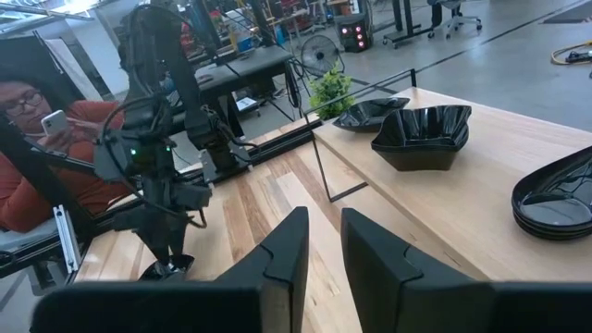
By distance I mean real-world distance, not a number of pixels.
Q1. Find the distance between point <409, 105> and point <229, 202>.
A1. About 43.5 cm, straight-line.

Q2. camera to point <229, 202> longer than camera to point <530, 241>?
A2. yep

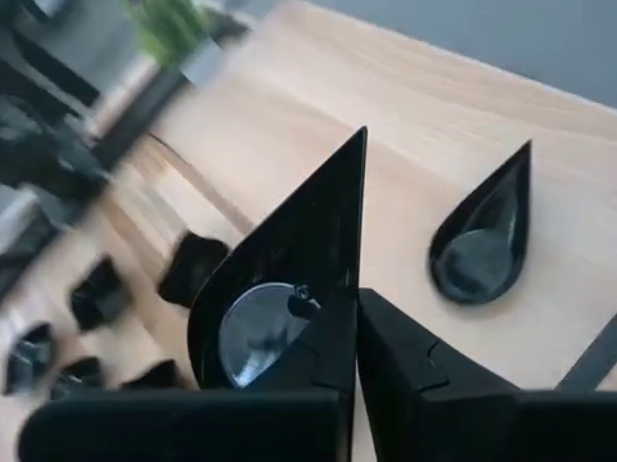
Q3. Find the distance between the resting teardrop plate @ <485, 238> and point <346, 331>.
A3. About 17.7 cm, straight-line.

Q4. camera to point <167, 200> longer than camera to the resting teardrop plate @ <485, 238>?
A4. yep

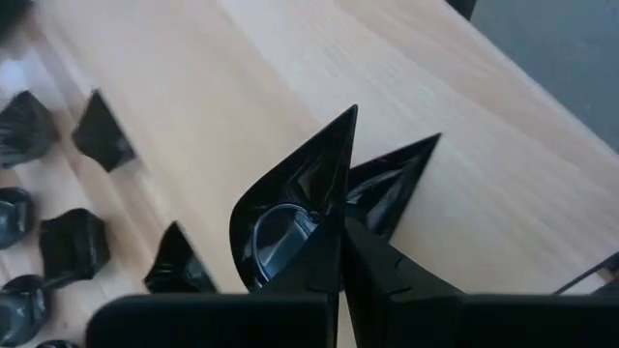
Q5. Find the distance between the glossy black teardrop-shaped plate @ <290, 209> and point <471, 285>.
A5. About 9.5 cm, straight-line.

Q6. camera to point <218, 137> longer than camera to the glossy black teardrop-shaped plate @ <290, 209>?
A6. yep

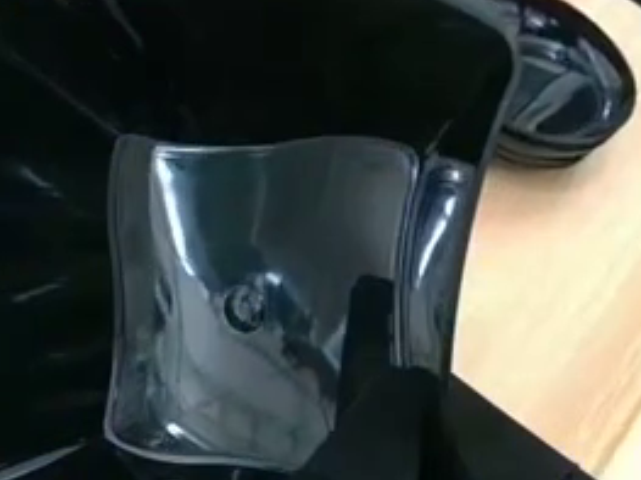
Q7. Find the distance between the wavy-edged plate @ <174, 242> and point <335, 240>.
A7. About 3.0 cm, straight-line.

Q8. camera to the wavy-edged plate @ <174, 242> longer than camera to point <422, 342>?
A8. yep

